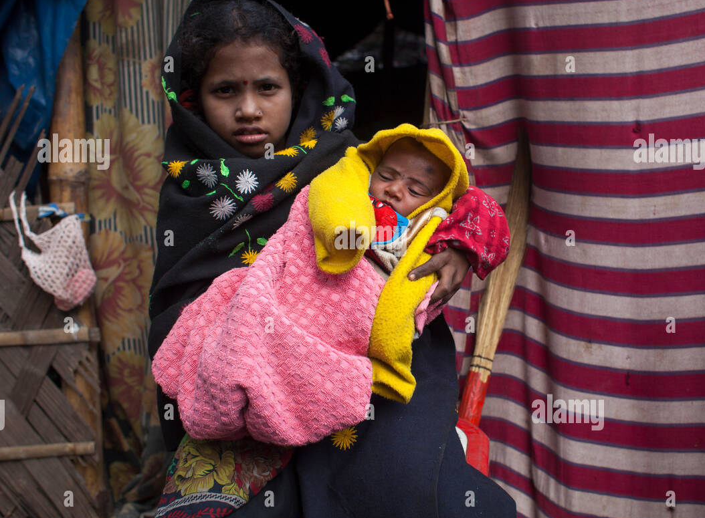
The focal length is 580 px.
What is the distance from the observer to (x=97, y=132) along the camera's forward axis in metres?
2.46

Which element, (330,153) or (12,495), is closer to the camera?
(330,153)

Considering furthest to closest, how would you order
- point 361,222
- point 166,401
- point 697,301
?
1. point 697,301
2. point 166,401
3. point 361,222

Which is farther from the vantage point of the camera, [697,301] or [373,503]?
[697,301]

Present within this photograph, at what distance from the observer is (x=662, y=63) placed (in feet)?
5.81

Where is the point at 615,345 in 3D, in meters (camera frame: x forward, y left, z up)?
(1.91, -0.89, -0.29)

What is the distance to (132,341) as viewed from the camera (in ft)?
8.31

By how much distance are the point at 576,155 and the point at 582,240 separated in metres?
0.29

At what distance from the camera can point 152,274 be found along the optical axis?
2520 mm

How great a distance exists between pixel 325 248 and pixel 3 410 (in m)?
1.77

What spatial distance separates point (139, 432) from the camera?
258 cm

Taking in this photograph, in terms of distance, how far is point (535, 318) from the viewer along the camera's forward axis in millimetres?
2136

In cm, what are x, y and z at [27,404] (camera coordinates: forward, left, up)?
(228, 126, -57)

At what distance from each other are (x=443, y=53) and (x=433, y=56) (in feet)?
0.19

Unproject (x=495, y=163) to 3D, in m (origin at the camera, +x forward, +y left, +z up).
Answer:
(2.12, -0.53, 0.35)

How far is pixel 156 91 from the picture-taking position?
2.45 metres

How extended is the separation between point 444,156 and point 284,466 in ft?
2.61

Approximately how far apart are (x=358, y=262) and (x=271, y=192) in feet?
1.14

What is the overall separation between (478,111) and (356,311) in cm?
121

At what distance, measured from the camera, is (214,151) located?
1501 millimetres

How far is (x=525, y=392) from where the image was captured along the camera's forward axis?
7.16 ft

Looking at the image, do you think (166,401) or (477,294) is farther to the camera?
(477,294)

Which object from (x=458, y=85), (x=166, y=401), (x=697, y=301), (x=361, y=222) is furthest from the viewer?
(x=458, y=85)
